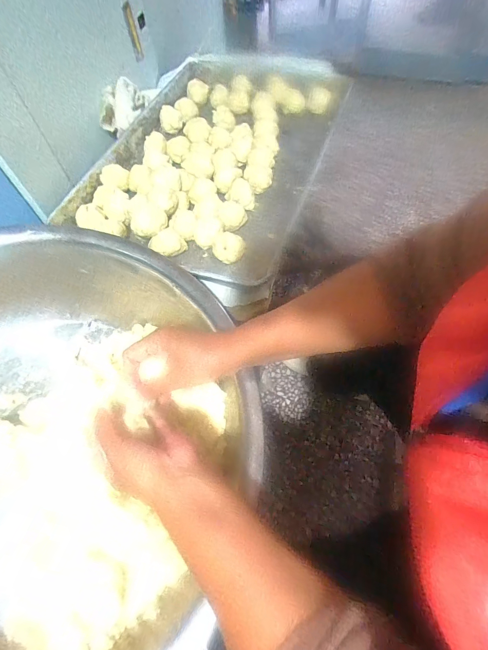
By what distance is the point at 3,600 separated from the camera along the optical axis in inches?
14.86

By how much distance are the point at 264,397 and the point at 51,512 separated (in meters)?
0.479

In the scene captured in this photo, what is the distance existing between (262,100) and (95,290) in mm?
562

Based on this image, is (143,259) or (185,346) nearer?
(185,346)

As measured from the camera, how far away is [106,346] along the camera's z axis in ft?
1.709

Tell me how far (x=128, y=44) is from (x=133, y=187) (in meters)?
0.351

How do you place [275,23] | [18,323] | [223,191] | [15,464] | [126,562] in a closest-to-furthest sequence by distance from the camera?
[126,562] → [15,464] → [18,323] → [223,191] → [275,23]

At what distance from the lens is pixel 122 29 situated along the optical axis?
67.3 centimetres

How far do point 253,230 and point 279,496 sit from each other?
21.19 inches

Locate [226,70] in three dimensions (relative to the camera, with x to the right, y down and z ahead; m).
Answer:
(-0.041, -0.606, 0.786)

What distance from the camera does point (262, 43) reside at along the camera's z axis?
1.511m

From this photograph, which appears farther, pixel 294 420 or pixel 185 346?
pixel 294 420

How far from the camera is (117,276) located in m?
0.488

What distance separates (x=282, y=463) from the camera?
28.20 inches

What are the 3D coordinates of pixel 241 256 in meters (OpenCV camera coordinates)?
(-0.004, -0.107, 0.514)

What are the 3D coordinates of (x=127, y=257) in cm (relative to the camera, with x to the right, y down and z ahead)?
(-16.5, -9.6, 46.8)

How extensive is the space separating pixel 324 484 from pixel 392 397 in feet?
0.851

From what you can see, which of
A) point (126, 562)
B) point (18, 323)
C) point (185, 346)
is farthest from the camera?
point (18, 323)

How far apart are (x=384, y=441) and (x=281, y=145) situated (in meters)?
0.666

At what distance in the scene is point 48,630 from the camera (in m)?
0.353

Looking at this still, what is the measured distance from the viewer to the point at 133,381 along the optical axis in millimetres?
355

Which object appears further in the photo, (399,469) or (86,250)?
(399,469)

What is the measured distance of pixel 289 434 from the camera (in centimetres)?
74.4
